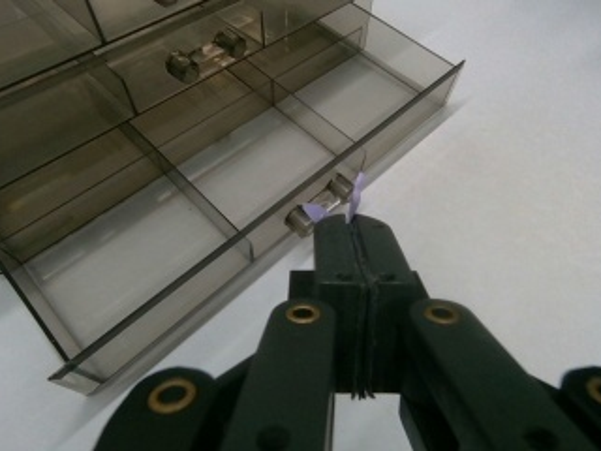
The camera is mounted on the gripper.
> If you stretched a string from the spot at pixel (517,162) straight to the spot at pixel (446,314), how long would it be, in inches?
Around 7.0 in, point to point.
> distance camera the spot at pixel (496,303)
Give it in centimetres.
Somewhere near 17.3 cm.
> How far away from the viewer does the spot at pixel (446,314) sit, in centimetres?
I'd say 7.2 cm.
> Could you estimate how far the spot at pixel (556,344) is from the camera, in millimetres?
About 164 mm from the camera.
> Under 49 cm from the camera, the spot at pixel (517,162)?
yep
